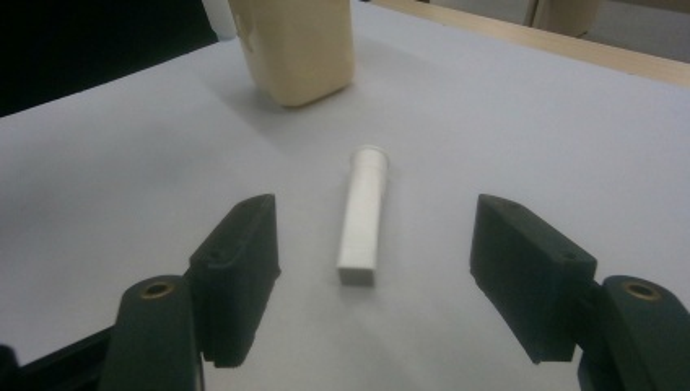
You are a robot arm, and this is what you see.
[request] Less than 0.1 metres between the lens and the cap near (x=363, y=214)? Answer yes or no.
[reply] No
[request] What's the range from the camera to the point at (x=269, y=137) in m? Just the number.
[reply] 0.290
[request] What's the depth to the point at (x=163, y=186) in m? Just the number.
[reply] 0.260
